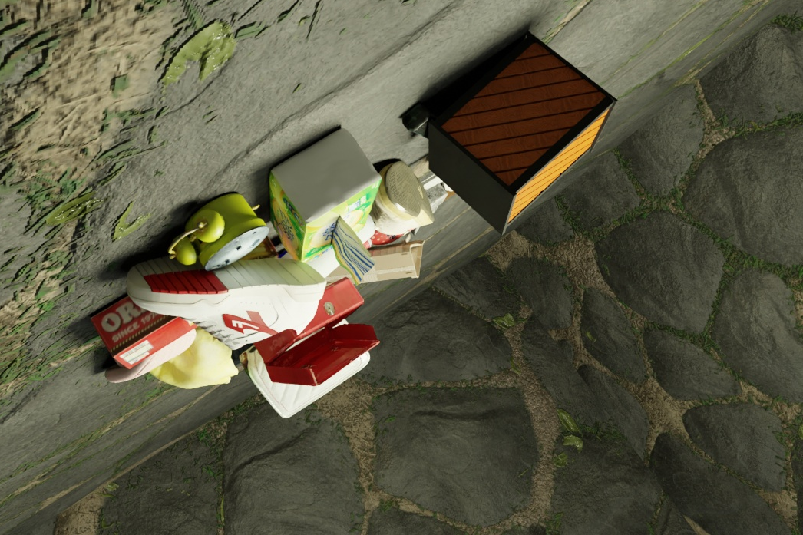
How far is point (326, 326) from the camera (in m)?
1.049
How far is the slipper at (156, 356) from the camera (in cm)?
104.5
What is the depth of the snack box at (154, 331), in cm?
90.5
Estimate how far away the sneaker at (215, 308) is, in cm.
82.1
